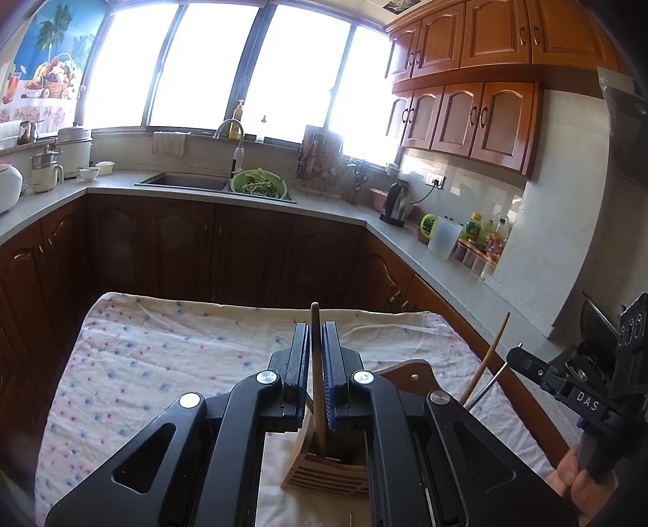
Can you estimate how far the surface at [201, 409] is from the surface at [383, 253]?
roughly 40.6 in
How far into the scene is the surface at [201, 409], counting from the camera?
roughly 2.5 in
Tell me the distance from the viewpoint to the surface at [267, 465].
roughly 8.5 in
Of the surface at [150, 99] and the surface at [493, 218], which has the smaller depth?
the surface at [493, 218]
is the camera less than 80 in away from the surface at [461, 154]
yep
